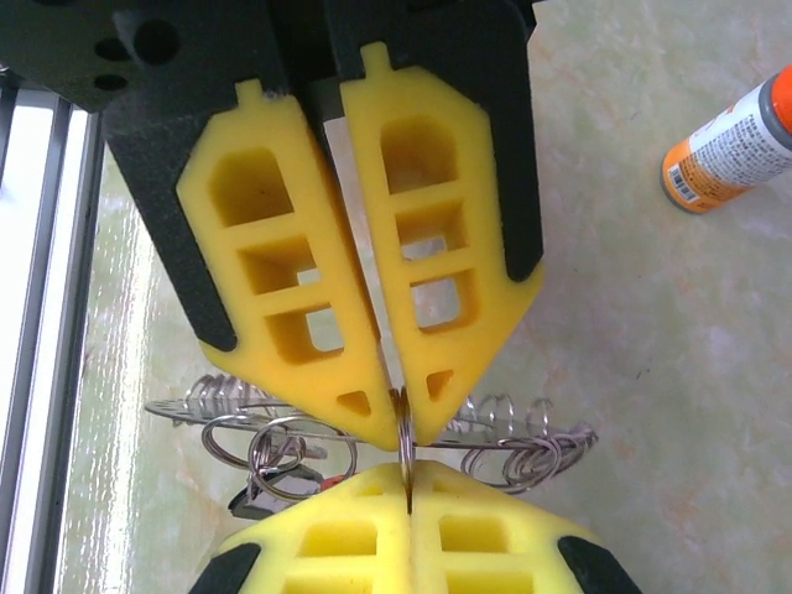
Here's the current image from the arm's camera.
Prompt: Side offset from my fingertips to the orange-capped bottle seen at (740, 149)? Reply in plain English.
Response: Seen from the wrist camera, the orange-capped bottle seen at (740, 149) is offset from the fingertips by 20.0 cm right.

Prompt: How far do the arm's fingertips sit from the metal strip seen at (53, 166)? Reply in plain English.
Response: Measured at the fingertips, my distance to the metal strip seen at (53, 166) is 29.4 cm.

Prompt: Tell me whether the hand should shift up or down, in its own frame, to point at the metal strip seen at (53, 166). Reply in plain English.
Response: In the end effector's frame, the vertical direction toward the metal strip seen at (53, 166) is up.

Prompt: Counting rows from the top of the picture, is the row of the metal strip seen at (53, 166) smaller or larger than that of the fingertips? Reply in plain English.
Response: The row number is smaller for the metal strip seen at (53, 166).

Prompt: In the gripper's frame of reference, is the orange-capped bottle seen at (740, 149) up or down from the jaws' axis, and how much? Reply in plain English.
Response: In the wrist view, the vertical jog that puts the tool tip in line with the orange-capped bottle seen at (740, 149) is 3.4 cm up.

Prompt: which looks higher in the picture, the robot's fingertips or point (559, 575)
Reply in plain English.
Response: In the picture, the robot's fingertips appear higher than point (559, 575).

